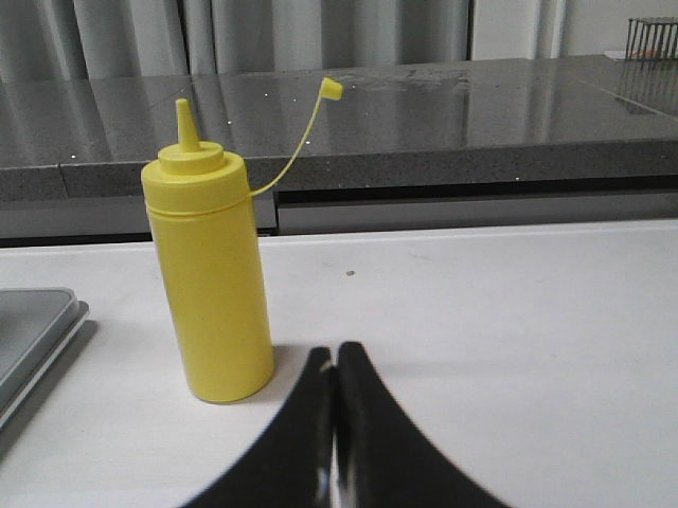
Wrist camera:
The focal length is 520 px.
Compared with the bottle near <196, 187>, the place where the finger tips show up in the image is lower.
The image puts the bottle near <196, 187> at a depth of 29.3 cm.
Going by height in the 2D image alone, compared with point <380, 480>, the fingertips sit higher.
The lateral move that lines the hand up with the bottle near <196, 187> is 8.2 cm left.
